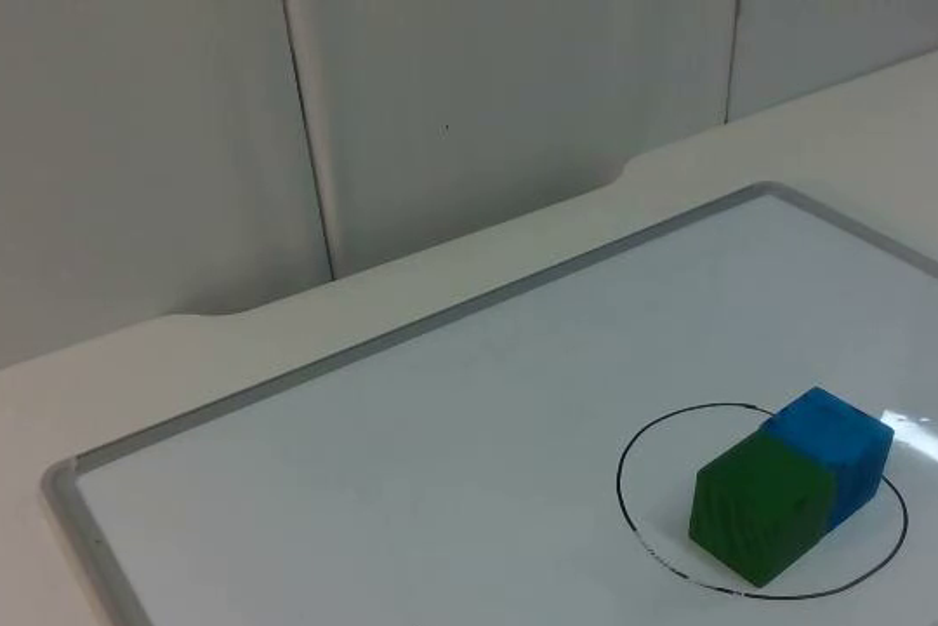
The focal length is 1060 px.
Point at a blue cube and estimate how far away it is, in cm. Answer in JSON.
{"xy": [836, 444], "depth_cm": 52.7}
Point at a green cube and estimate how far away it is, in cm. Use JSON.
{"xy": [758, 505], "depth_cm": 50.0}
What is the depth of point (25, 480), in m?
0.612
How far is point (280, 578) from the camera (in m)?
0.542
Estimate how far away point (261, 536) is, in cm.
56.6
